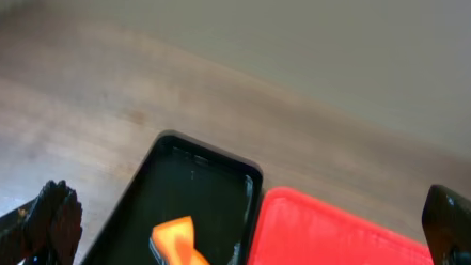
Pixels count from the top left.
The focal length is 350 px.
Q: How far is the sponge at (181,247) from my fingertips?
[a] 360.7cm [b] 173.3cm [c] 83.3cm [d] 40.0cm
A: d
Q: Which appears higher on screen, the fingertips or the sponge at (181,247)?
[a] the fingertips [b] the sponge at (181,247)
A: a
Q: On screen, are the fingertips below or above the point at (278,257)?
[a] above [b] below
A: a
